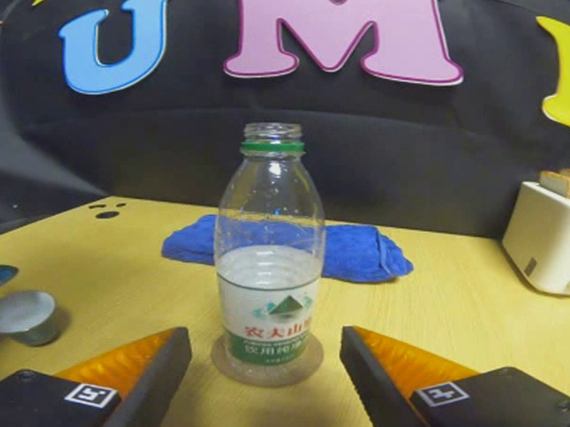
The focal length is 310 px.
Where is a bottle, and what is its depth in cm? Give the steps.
Position in the image: (270, 233)
Edges: (214, 254), (324, 254)
Size in pixels = 324 − 214 = 110 px
Actual size ≈ 6.7 cm
Distance = focal length × actual size ÷ size in pixels = 310 × 6.7 ÷ 110 = 18.9 cm
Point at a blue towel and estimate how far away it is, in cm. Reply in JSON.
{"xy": [362, 258], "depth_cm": 42.9}
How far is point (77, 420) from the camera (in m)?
0.061
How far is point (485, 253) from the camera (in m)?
0.459
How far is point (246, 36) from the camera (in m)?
0.422
